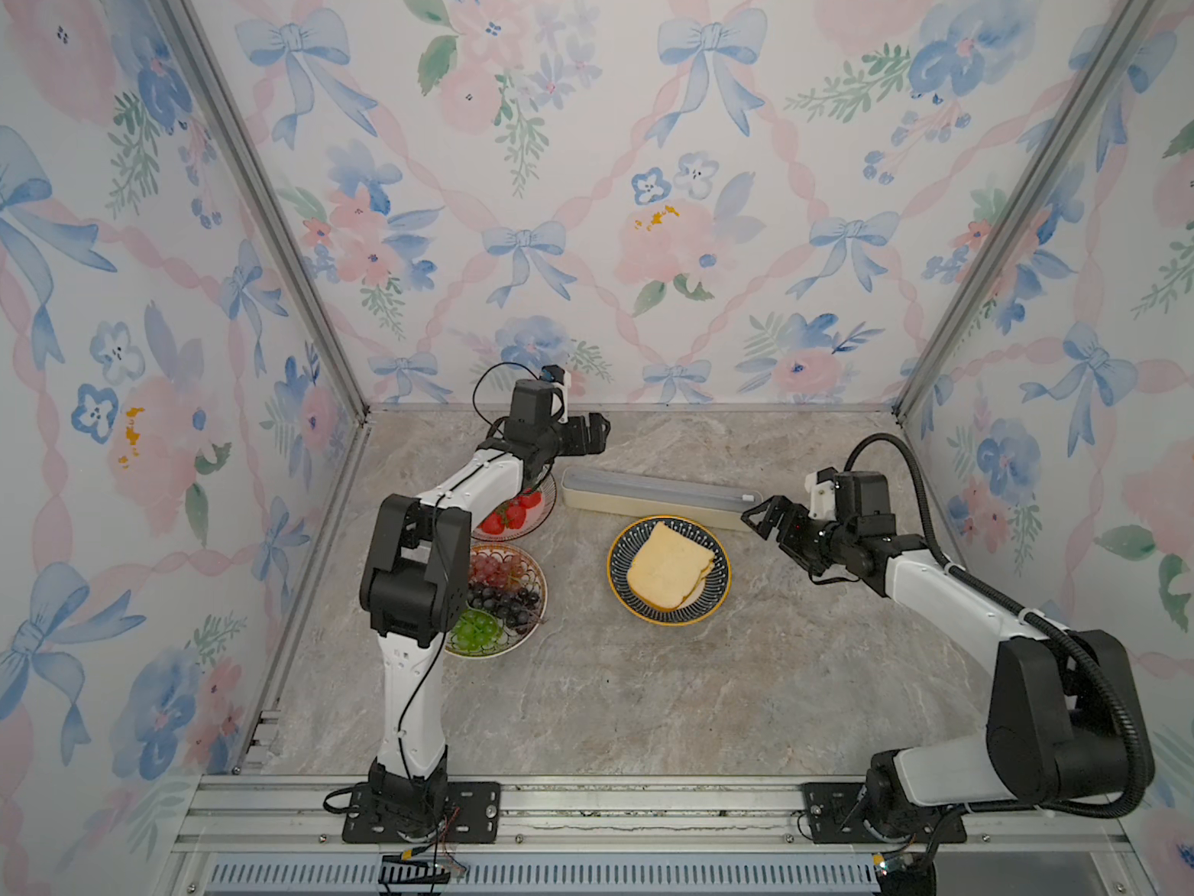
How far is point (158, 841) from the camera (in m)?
0.713
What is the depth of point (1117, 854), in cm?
73.6
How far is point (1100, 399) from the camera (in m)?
0.786
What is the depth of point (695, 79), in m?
0.801
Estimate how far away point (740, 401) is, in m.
1.261
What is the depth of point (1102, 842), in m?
0.743
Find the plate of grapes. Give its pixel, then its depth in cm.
(511, 591), 92.9 cm
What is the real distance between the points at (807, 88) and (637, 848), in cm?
106.4
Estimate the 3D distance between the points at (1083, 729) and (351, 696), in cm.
87.3
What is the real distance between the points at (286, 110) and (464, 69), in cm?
26.8
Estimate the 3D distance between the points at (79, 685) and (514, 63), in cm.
91.0
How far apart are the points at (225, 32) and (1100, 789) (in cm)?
123.8
